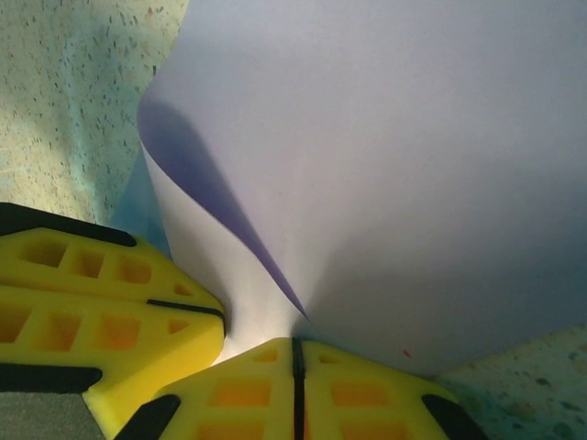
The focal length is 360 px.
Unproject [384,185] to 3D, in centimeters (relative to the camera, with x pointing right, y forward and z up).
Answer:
(1.6, 6.5, 0.7)

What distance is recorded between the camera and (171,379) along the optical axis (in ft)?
0.306

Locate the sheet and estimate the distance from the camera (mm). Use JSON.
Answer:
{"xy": [385, 137], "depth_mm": 62}

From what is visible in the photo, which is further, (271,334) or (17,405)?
(271,334)

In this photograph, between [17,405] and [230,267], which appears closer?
[17,405]

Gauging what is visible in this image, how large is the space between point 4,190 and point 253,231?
0.850ft

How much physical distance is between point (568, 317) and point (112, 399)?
8.6cm

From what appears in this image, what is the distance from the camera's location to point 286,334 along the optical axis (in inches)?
3.67

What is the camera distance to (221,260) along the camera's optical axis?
0.102 meters

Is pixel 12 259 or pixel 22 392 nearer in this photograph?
pixel 22 392

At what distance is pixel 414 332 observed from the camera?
0.069 meters

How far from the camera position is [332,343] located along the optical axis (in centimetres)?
8.3

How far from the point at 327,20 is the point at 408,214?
1.47 inches

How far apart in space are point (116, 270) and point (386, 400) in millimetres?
79

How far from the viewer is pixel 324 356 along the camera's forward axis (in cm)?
7.9

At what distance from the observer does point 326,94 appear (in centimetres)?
6.7

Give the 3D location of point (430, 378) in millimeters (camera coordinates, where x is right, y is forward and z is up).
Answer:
(27, 70, -30)

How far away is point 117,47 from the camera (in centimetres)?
11.1
